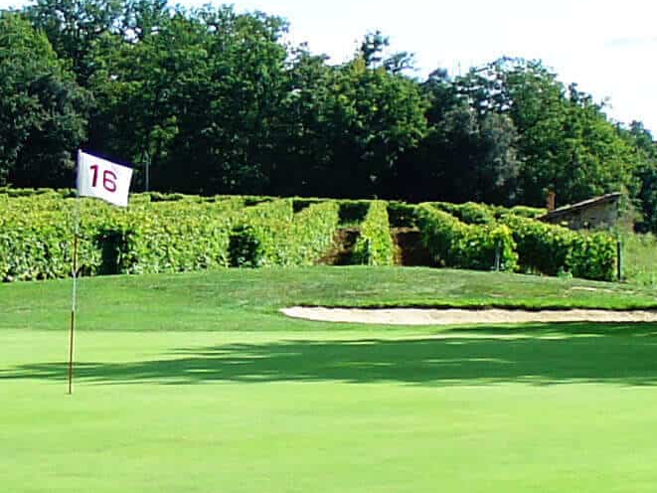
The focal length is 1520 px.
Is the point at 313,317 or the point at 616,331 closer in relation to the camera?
the point at 616,331

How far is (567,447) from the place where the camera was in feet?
34.2

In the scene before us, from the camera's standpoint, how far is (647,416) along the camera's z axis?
12219mm

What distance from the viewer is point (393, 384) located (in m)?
15.5

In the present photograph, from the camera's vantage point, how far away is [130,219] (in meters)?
53.6

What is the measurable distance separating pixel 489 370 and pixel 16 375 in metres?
5.35

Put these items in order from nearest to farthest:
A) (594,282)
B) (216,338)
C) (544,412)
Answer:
(544,412) < (216,338) < (594,282)

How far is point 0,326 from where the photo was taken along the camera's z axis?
95.0ft

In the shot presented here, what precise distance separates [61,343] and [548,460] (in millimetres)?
14687

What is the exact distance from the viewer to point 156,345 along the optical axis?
23197 millimetres

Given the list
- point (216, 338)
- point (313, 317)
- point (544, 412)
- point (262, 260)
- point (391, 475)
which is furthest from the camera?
point (262, 260)

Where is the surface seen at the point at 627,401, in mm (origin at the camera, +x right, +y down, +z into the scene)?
(2674, 1382, 13539)

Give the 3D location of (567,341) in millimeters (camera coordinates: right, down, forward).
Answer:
(3600, 1435, 22910)

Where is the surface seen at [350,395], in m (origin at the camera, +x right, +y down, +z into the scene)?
(0.21, 1.40, 14.33)

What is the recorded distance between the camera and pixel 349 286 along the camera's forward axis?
1534 inches

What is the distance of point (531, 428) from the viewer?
37.9 ft

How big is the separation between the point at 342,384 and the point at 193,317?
16340 mm

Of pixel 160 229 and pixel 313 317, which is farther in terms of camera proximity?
pixel 160 229

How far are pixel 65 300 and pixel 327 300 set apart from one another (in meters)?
6.14

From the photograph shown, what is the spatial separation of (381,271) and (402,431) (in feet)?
102

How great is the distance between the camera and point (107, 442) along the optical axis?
10977 mm

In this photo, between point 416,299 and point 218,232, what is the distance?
2049cm
